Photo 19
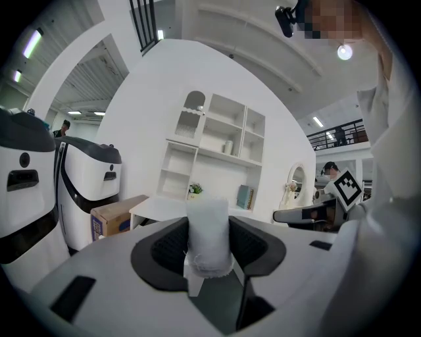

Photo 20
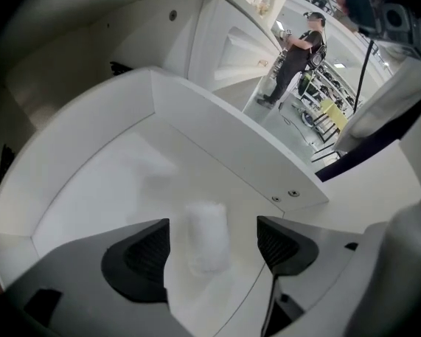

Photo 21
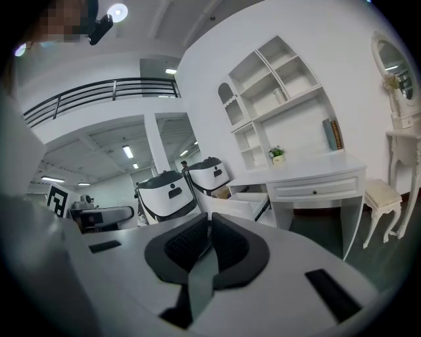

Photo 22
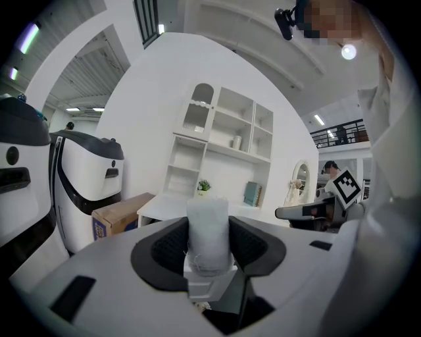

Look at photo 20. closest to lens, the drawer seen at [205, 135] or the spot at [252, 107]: The drawer seen at [205, 135]
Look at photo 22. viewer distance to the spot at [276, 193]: 1270 mm
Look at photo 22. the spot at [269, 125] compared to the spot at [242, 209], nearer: The spot at [242, 209]
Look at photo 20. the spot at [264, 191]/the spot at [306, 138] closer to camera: The spot at [264, 191]
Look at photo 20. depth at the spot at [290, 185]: 108 mm
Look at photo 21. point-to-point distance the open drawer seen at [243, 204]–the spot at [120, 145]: 3812 mm
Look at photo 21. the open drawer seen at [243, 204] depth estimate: 515 mm
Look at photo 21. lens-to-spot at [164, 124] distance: 2458 mm
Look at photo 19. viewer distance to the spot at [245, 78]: 1338 mm
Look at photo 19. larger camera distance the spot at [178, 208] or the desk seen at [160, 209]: The spot at [178, 208]
